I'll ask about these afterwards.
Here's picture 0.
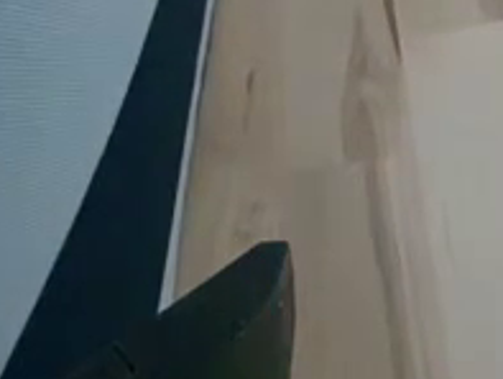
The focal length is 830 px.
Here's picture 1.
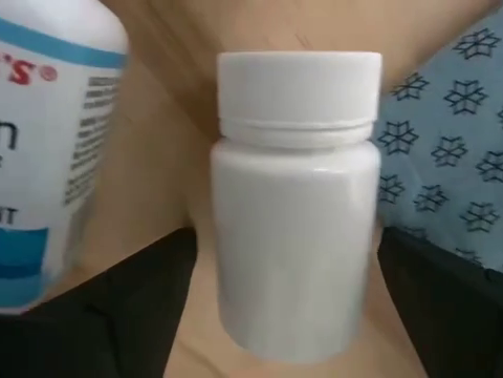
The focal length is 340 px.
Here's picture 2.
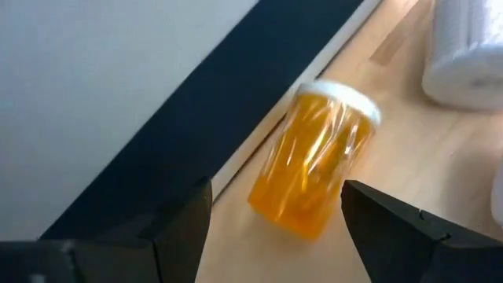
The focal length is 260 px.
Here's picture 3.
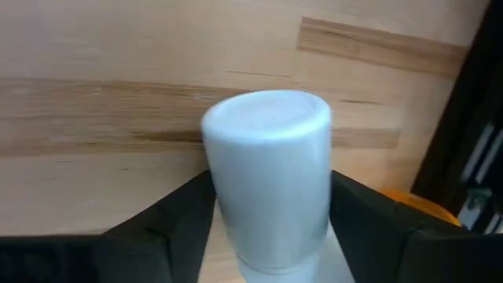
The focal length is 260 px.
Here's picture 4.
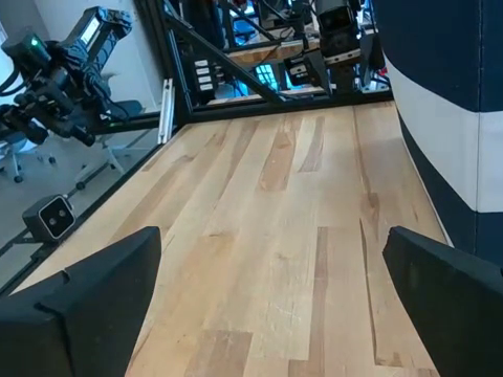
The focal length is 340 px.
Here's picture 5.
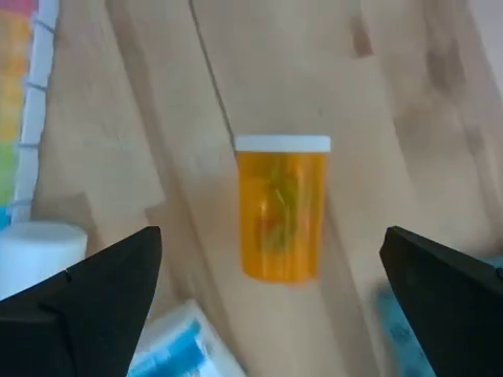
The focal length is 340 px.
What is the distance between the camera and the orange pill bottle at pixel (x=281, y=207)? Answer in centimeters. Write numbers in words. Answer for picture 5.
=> Sixteen centimetres
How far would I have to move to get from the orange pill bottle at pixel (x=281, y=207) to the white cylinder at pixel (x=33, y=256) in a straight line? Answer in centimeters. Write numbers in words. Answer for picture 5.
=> Thirteen centimetres
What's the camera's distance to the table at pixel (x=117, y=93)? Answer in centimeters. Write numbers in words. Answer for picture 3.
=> Ten centimetres
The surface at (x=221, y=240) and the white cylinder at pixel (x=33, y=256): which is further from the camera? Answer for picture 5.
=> The surface at (x=221, y=240)
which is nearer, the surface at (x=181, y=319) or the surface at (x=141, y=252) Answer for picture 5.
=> The surface at (x=141, y=252)
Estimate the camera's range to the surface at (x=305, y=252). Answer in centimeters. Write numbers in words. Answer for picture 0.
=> Twenty-four centimetres
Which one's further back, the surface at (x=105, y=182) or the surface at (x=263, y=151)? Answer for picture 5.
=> The surface at (x=105, y=182)
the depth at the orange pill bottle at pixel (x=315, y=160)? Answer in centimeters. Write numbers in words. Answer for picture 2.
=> Twelve centimetres
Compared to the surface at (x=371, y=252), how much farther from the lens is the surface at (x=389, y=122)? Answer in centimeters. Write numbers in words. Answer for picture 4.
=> Twenty-seven centimetres
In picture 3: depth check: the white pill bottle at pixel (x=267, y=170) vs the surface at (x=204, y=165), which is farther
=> The surface at (x=204, y=165)
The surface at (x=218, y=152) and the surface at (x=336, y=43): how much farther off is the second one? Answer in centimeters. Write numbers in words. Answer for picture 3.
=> Four centimetres
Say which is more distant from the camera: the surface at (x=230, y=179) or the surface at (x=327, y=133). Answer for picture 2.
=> The surface at (x=230, y=179)
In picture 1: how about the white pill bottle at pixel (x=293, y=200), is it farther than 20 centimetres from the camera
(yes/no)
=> No
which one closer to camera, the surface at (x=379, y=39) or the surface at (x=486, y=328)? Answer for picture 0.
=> The surface at (x=486, y=328)
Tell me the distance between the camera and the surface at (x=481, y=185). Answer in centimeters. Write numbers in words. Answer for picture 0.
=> Twenty-four centimetres
